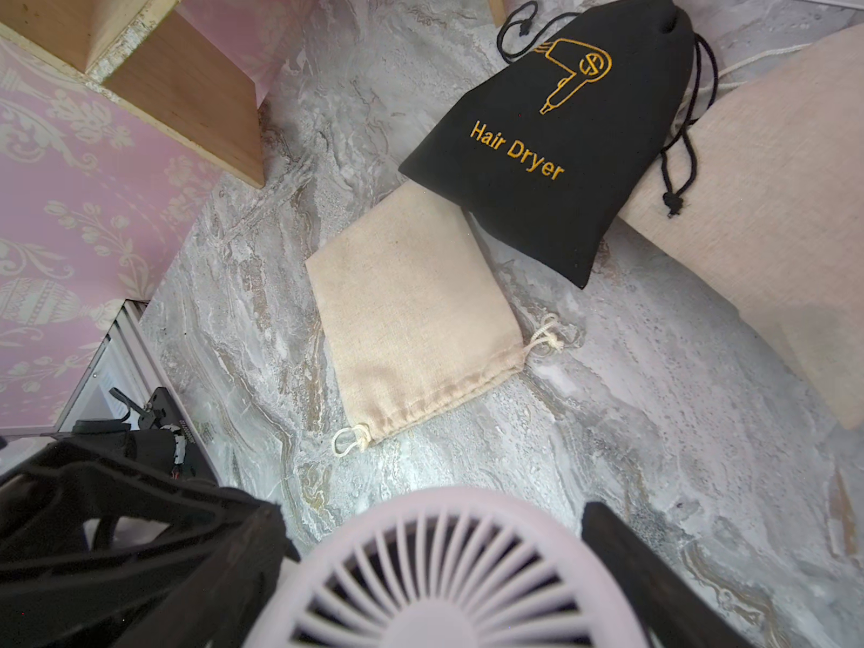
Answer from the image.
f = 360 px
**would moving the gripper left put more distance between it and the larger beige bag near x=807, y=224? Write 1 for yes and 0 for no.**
1

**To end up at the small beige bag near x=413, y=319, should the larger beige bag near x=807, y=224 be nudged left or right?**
left

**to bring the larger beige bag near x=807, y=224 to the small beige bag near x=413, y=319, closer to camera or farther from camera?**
farther

